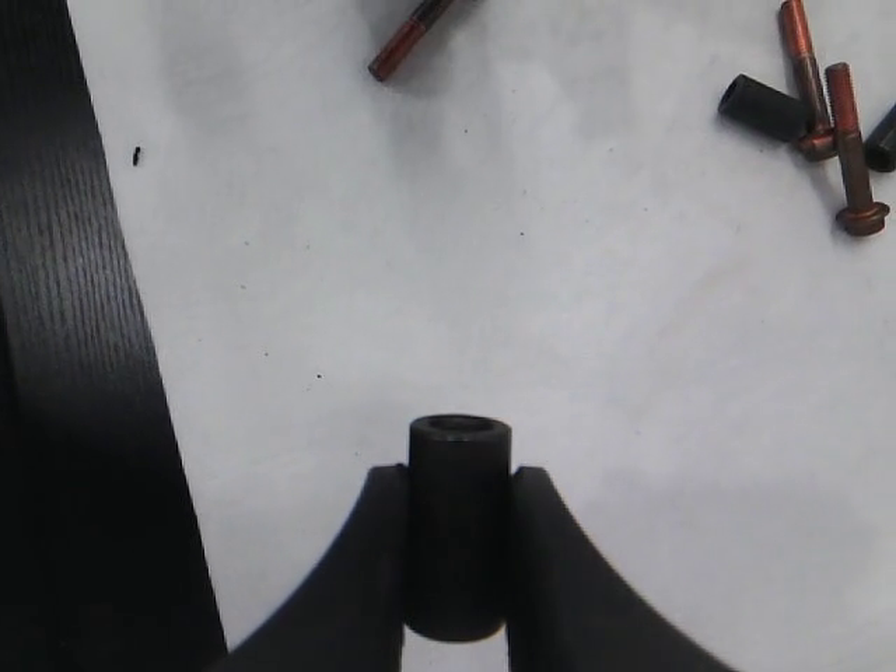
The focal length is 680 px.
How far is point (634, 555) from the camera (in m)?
0.295
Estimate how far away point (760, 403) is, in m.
0.304
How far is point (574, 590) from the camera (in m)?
0.079
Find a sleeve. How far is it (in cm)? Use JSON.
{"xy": [459, 541], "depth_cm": 10.4}
